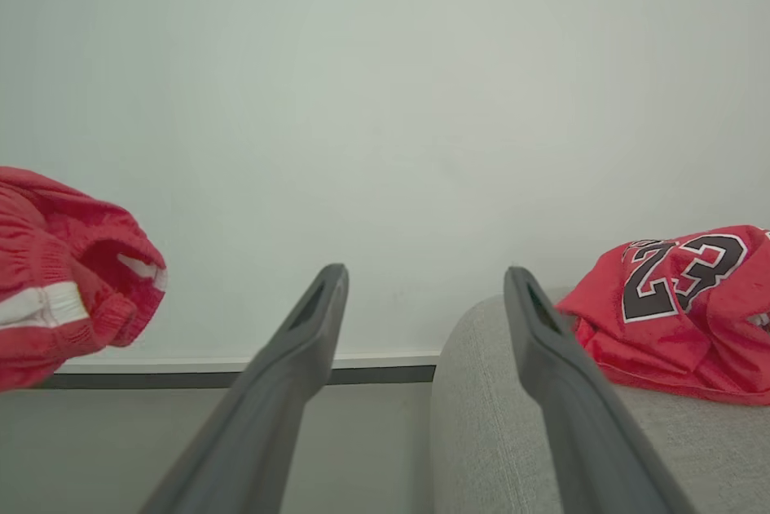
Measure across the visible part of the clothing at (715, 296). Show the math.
Actual size: about 12.7 cm
Edges: (698, 397), (728, 227)
Size in pixels = sqrt((728 - 698)^2 + (397 - 227)^2) = 173 px
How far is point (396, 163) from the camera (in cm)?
62.6
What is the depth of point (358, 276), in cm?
70.2
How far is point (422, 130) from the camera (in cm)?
60.9
